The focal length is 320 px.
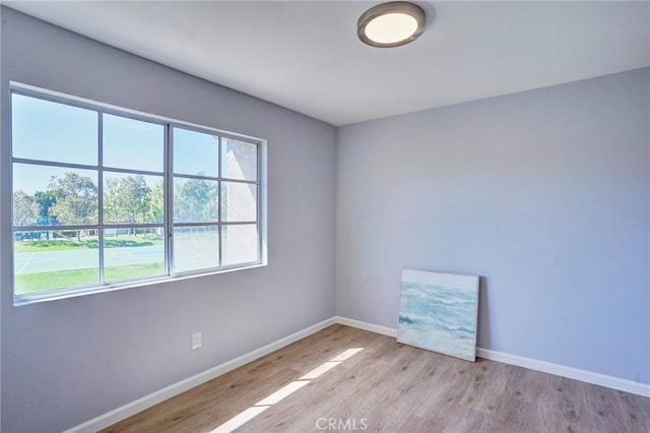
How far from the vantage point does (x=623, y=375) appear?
2498 mm

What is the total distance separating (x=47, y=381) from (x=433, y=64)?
3.23m

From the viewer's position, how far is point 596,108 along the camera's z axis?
2604 millimetres

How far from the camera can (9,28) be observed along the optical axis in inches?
68.5

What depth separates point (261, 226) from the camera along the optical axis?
323 cm

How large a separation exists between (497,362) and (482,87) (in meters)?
2.51

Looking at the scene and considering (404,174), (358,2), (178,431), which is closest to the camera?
(358,2)

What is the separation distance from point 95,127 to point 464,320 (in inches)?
135

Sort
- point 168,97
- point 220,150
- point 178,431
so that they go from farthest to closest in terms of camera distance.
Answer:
point 220,150 → point 168,97 → point 178,431

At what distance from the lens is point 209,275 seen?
8.84ft

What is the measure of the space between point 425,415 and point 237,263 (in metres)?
1.96

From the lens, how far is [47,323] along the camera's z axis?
6.08ft

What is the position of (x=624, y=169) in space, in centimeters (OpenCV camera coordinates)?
(235, -37, 251)

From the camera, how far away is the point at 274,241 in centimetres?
330

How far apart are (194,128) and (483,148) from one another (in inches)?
105

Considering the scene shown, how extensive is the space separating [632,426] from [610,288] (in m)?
0.96

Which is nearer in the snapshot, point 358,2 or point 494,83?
point 358,2

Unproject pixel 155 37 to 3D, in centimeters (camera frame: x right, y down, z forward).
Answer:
(-107, -114, 202)

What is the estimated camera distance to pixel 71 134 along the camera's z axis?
2023 mm

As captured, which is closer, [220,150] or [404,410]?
[404,410]

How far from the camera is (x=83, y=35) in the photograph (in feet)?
6.54

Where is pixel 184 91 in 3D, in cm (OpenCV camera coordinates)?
(-111, -98, 252)
